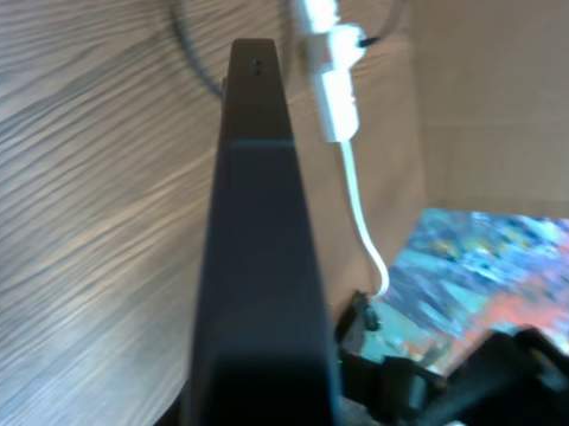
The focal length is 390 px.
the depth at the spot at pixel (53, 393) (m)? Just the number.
0.28
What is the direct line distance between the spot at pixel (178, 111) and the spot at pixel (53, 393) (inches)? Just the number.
10
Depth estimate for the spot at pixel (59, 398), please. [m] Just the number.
0.28
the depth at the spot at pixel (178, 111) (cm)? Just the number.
35
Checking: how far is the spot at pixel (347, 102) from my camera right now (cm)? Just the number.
55
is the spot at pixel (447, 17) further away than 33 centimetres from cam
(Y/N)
Y
